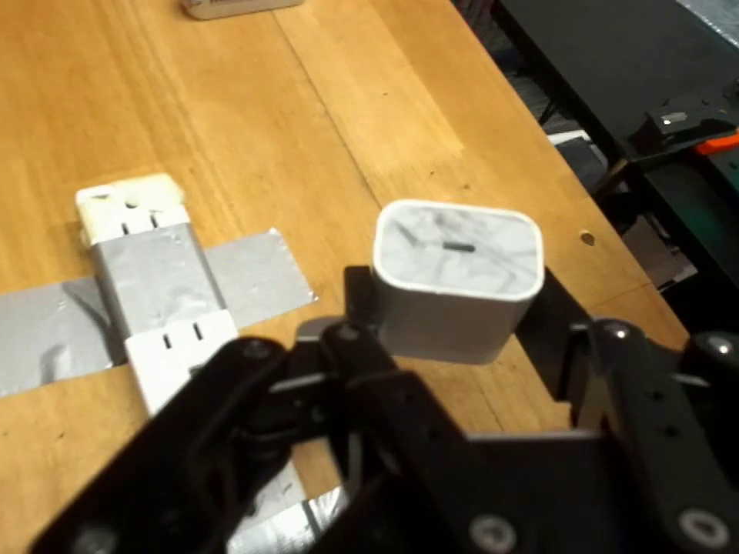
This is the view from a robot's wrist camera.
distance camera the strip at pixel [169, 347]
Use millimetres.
228 mm
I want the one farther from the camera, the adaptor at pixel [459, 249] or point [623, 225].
point [623, 225]
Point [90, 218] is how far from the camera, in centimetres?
24.6 cm
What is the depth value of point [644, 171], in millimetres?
374 mm
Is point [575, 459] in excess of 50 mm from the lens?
yep
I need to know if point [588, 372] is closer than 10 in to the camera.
yep
